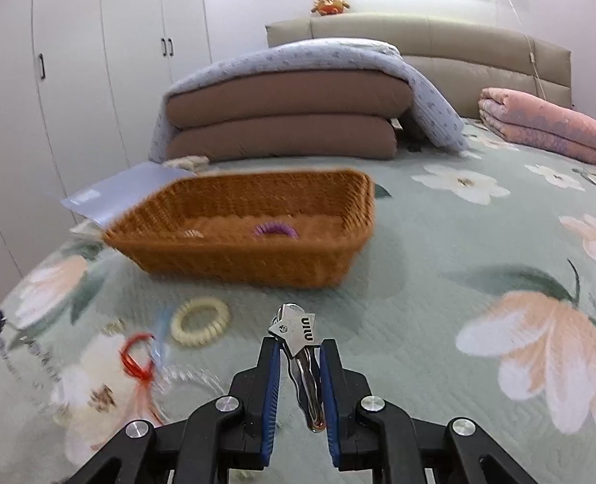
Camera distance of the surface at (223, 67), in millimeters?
645

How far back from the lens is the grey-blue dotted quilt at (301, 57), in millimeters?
605

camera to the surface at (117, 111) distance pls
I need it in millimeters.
1200

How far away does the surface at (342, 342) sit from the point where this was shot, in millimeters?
216

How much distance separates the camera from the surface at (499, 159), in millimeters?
670

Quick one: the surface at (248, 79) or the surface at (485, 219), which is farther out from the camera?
surface at (248, 79)

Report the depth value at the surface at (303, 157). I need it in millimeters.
700

